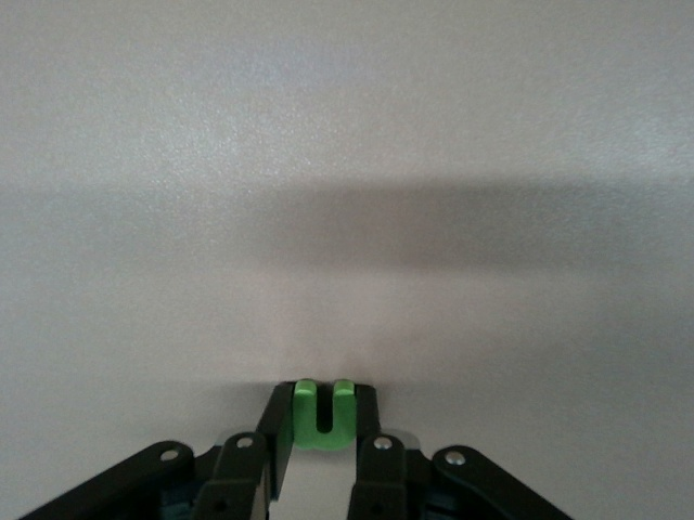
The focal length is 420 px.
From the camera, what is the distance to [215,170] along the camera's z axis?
0.143 meters

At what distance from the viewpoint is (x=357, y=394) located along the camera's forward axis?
5.97 inches

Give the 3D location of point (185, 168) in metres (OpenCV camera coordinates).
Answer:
(-0.056, -0.033, 0.143)

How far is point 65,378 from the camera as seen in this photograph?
0.526ft

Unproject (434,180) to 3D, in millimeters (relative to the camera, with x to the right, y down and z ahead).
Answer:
(28, -28, 140)

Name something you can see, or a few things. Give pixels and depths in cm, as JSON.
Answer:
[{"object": "green letter", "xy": [321, 411], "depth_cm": 15.7}]

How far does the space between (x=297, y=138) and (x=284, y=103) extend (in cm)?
1.2

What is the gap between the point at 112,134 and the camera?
0.467ft

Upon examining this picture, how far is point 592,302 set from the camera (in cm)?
14.5

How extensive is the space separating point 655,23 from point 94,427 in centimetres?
24.0

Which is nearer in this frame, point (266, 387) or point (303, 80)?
point (303, 80)

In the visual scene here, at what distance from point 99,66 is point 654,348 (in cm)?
21.3

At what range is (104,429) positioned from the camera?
163 millimetres

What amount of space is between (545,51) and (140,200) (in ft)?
0.468

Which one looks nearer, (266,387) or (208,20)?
(208,20)

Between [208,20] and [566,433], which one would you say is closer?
[208,20]

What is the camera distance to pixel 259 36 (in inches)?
5.28

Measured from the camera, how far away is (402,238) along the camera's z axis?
0.472ft
